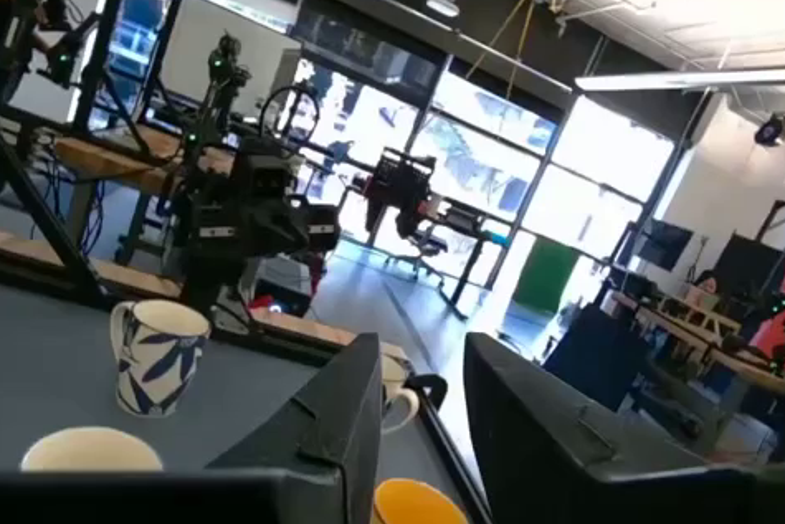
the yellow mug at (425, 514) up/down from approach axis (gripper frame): 29.9cm down
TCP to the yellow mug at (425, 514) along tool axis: 26.2cm
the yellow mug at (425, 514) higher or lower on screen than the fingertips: lower
